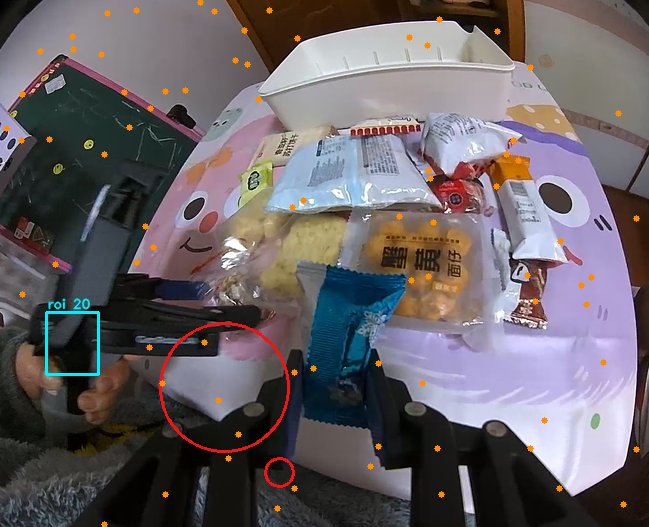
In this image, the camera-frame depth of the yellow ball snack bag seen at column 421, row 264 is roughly 16.4 cm.
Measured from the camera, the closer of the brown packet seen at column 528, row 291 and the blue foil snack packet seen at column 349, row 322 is the blue foil snack packet.
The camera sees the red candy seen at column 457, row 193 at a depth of 19.3 cm.
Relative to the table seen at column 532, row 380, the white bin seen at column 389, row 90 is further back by 12.0 cm.
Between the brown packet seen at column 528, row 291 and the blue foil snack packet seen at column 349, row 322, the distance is 14.2 cm.
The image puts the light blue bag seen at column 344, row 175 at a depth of 20.4 cm.
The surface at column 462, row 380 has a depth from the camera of 16.0 cm.
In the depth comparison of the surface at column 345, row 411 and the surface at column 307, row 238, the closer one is the surface at column 345, row 411.
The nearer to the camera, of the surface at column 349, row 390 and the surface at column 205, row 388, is the surface at column 349, row 390.
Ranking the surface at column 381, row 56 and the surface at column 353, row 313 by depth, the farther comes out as the surface at column 381, row 56.
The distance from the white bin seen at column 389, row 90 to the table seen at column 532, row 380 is 31.2 cm.
